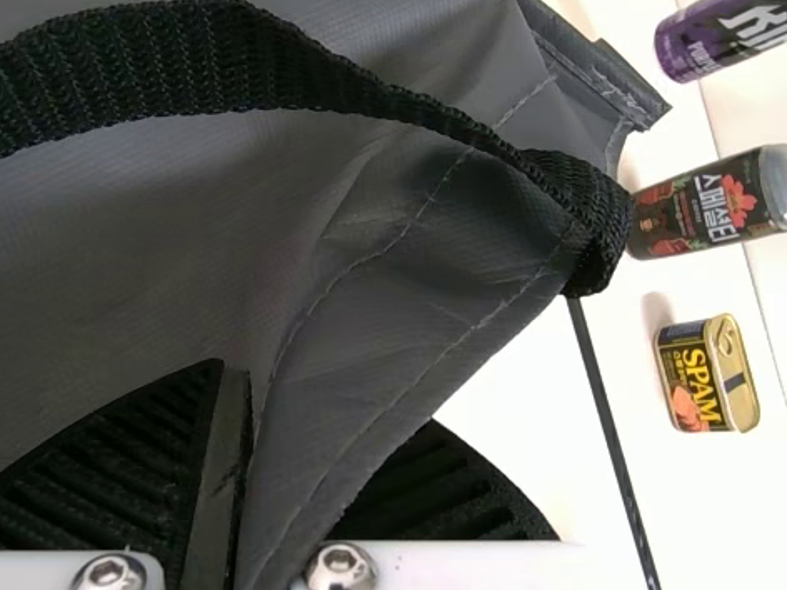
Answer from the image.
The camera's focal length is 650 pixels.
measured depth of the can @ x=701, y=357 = 52.8cm
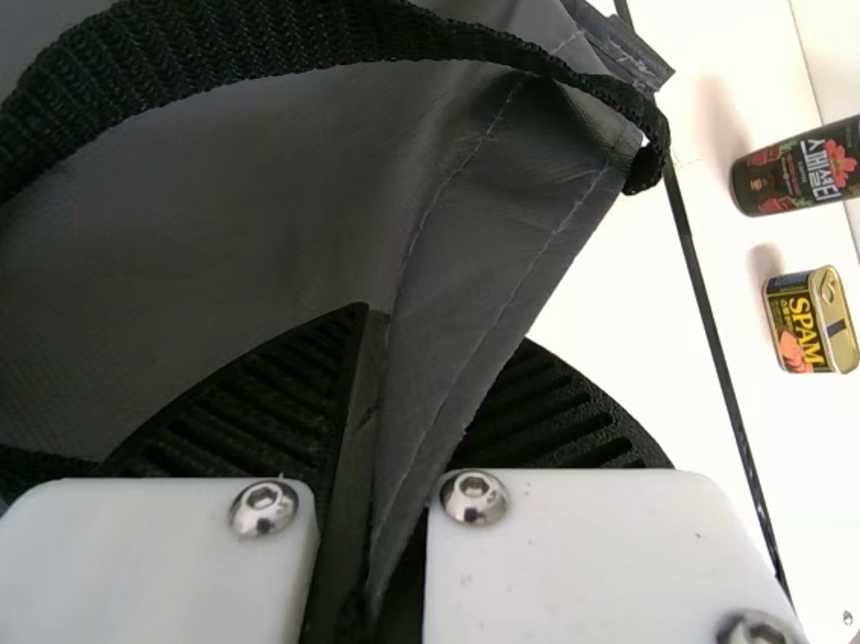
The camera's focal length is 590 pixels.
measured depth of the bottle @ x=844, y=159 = 46.7cm
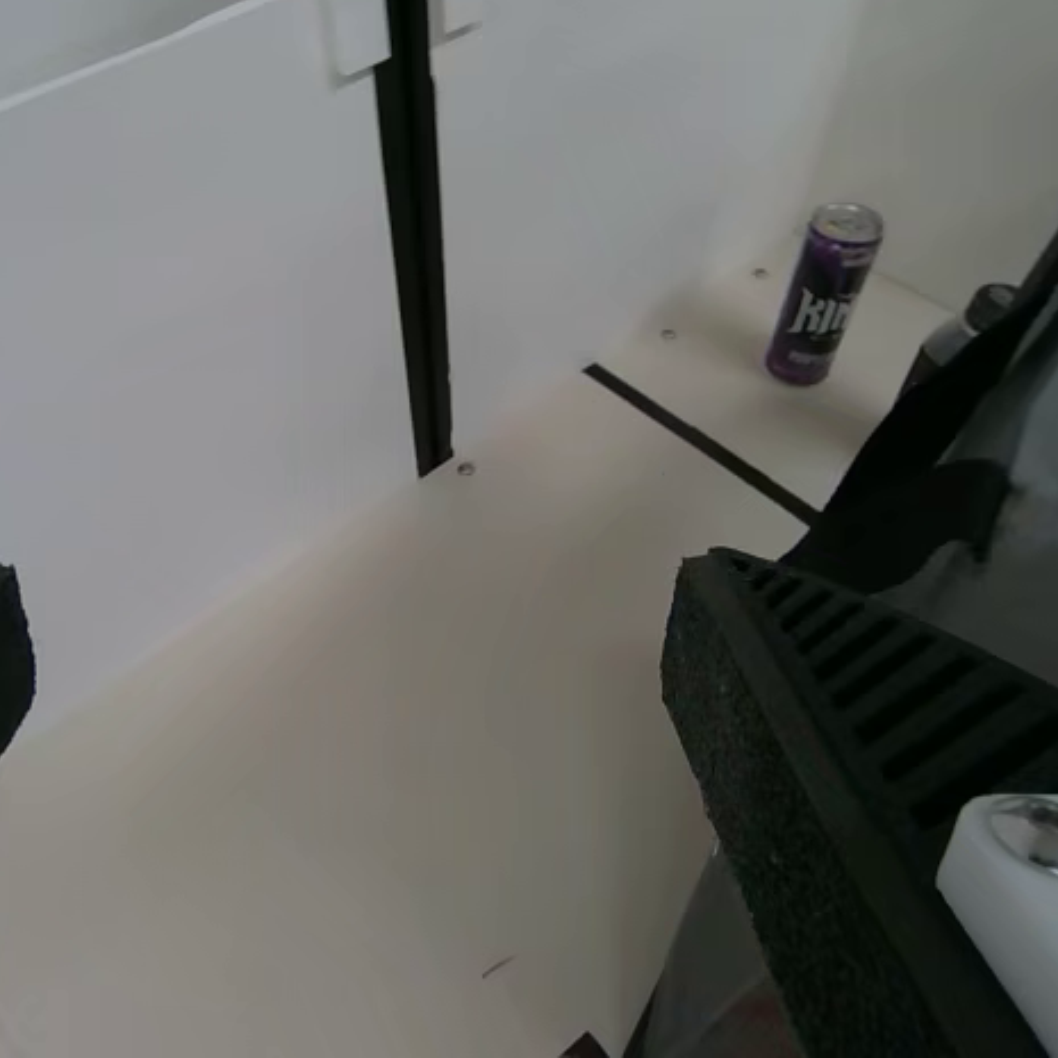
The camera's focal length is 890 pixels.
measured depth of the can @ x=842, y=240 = 67.6cm
